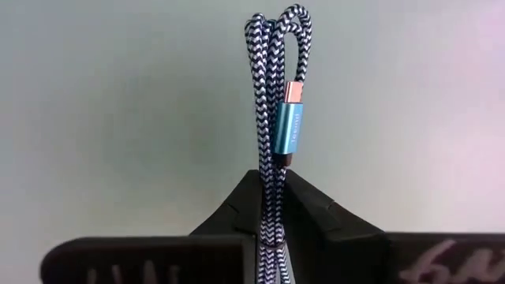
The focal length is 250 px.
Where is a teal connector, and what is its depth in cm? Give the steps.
Location: (289, 110)
Endpoints: (285, 154), (290, 103)
Span in pixels = sqrt((290 - 285)**2 + (154 - 103)**2) = 51 px
True span ~ 1.7 cm
Depth = focal length * true span / span in pixels = 250 * 1.7 / 51 = 8.3 cm
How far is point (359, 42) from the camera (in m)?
0.129
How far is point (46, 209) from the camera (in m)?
0.123
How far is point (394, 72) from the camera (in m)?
0.134
